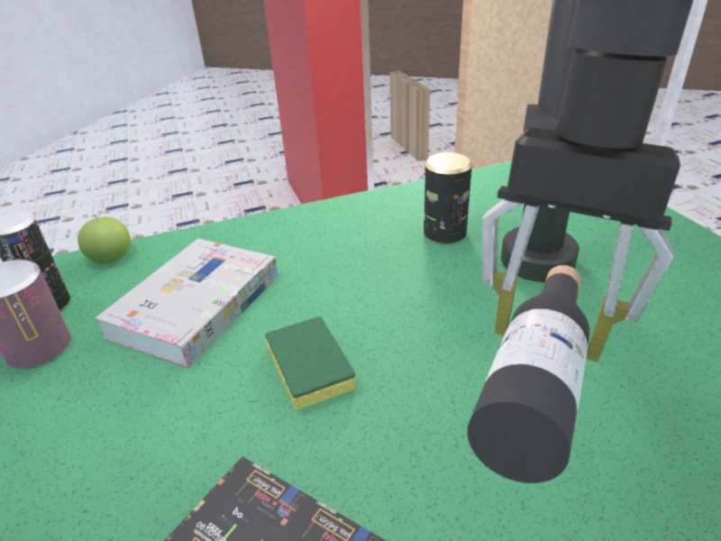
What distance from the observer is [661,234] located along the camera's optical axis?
34.4 cm

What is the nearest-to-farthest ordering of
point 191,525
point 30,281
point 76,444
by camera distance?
point 191,525 → point 76,444 → point 30,281

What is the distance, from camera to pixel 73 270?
804 millimetres

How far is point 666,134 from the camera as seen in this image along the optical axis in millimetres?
2217

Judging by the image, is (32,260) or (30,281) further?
(32,260)

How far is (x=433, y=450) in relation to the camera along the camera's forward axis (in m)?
0.519

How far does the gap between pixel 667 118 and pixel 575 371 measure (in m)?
2.221

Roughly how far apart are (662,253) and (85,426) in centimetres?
55.2

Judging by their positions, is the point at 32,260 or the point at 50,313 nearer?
the point at 50,313

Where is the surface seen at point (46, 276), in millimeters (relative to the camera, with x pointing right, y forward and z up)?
(-399, 688, -7)

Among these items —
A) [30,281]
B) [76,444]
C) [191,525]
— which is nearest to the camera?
[191,525]

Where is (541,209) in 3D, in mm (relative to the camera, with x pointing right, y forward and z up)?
(230, 690, 77)

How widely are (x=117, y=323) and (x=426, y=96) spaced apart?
2169 millimetres

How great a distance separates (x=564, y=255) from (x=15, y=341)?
2.203 ft

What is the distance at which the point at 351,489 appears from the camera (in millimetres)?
489

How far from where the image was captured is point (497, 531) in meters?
0.451

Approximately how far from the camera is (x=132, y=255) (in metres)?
0.830

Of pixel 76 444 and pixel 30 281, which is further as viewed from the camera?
pixel 30 281

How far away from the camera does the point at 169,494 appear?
49.3cm

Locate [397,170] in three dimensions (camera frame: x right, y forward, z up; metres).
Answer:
(0.177, 2.635, 0.484)

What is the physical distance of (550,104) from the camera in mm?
629

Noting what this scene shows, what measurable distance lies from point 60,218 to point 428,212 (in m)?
2.137

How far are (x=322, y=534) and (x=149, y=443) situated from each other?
21.8cm
